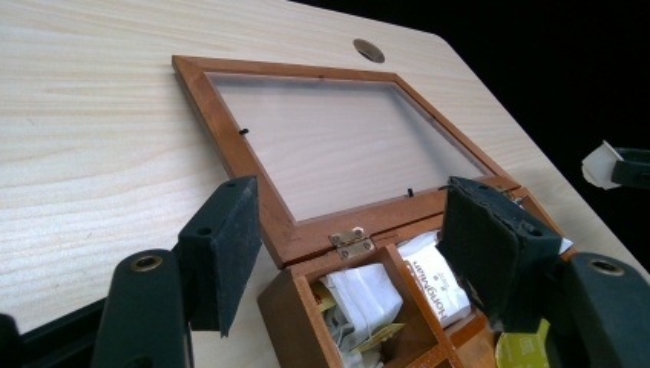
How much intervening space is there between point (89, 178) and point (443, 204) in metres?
0.23

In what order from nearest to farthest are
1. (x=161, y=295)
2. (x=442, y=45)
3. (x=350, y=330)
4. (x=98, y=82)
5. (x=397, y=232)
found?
(x=161, y=295), (x=350, y=330), (x=397, y=232), (x=98, y=82), (x=442, y=45)

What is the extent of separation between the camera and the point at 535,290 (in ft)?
0.23

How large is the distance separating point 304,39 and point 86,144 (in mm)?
267

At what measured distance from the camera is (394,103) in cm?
39.7

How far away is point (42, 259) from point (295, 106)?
0.21 m

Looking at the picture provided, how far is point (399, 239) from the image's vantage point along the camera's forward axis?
19.8 cm

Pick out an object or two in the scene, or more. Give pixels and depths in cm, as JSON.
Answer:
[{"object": "hinge", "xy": [350, 239], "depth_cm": 18.3}]

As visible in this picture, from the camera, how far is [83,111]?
21.0cm

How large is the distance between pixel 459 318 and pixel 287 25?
1.146 feet

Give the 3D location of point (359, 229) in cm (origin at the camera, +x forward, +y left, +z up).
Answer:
(19.2, -2.0, -2.6)

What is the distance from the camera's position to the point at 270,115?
286mm

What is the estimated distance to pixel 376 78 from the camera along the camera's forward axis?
374mm

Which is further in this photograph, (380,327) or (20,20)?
(20,20)

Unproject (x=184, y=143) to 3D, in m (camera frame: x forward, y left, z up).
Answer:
(0.230, 0.097, 0.028)

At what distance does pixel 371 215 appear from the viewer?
0.20 meters

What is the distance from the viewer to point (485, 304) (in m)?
0.08

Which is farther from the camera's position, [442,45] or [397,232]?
[442,45]
